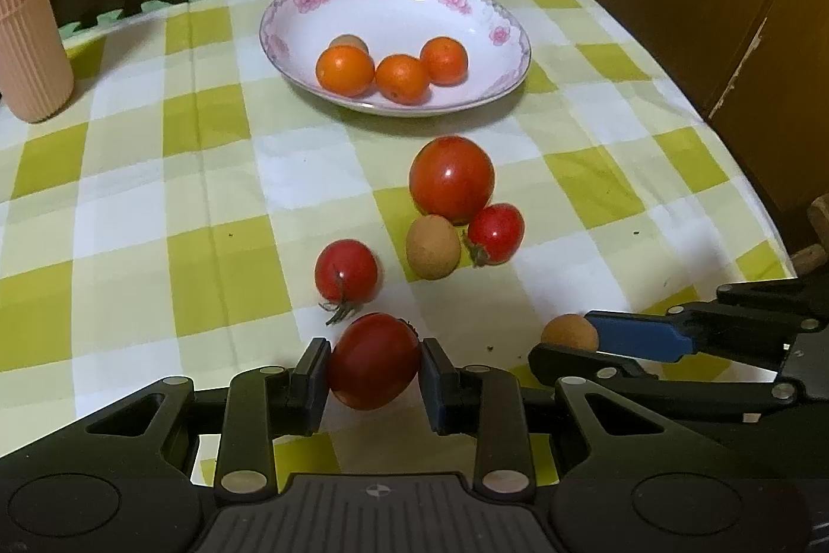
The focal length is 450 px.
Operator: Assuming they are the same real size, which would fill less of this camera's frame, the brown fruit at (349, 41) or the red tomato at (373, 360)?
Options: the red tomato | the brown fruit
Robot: the brown fruit
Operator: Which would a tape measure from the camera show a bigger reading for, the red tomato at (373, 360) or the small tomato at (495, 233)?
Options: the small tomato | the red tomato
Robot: the small tomato
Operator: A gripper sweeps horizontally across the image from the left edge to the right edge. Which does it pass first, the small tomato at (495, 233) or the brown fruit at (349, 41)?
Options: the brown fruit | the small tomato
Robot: the brown fruit
